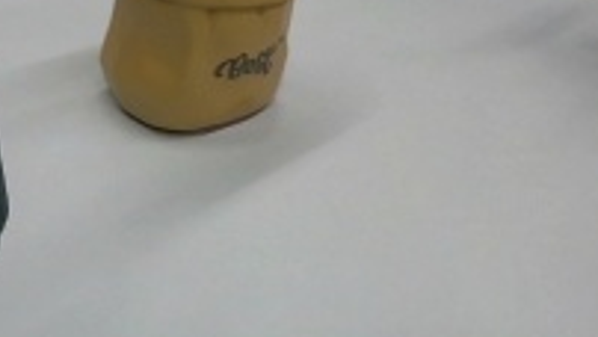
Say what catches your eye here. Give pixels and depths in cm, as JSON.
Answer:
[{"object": "pot", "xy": [202, 33], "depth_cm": 25.2}]

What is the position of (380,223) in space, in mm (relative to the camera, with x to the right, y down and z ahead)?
(31, 21, 254)

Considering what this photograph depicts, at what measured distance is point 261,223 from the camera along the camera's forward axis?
0.791 feet

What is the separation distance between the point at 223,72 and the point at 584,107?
0.224m

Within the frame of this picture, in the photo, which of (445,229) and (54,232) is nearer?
(54,232)

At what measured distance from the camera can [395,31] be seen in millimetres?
424

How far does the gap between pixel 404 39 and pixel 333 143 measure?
0.147 meters

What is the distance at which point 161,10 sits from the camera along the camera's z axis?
247mm

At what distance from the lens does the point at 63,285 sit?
20.1 cm

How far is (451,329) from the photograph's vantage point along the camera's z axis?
21.6 cm

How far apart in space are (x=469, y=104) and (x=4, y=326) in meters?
0.256

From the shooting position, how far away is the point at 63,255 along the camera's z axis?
0.691 feet

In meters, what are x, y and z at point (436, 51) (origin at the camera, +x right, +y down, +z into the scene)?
(0.087, -0.075, 0.407)

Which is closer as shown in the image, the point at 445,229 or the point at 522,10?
the point at 445,229

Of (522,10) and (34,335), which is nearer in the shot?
(34,335)

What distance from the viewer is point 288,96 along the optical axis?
32.5 cm

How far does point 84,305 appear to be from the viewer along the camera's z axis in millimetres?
196

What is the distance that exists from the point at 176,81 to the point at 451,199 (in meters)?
0.126
